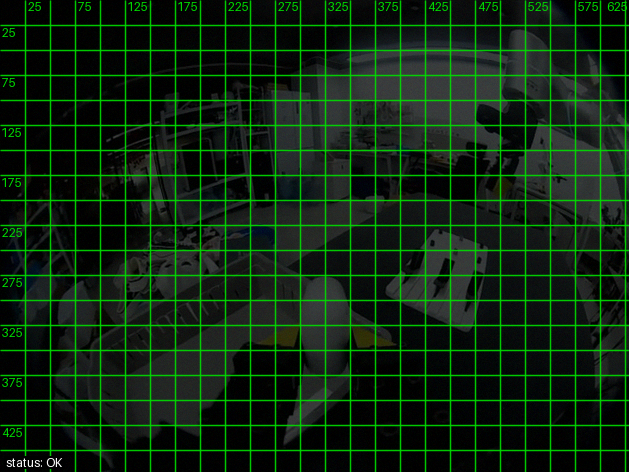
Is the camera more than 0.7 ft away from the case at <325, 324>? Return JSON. {"answer": false}
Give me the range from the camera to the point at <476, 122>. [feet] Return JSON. {"answer_ft": 6.5}
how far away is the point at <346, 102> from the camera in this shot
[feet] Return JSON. {"answer_ft": 10.9}
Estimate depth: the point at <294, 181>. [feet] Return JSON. {"answer_ft": 10.0}
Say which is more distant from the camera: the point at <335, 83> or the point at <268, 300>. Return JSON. {"answer": "point at <335, 83>"}
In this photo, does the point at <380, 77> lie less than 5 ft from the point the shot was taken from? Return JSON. {"answer": false}
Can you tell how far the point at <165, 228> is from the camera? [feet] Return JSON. {"answer_ft": 8.5}
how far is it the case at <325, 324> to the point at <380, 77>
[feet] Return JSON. {"answer_ft": 13.3}
